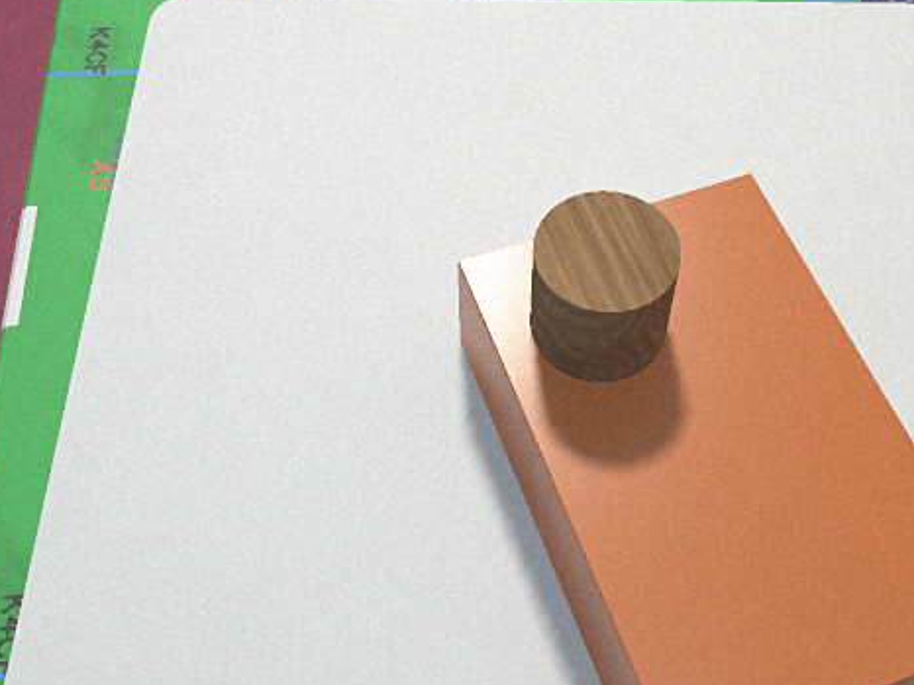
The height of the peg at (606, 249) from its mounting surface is 1.5 in.
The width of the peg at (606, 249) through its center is 1.6 in.
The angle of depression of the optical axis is 59°.
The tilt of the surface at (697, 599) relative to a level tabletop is 0°.
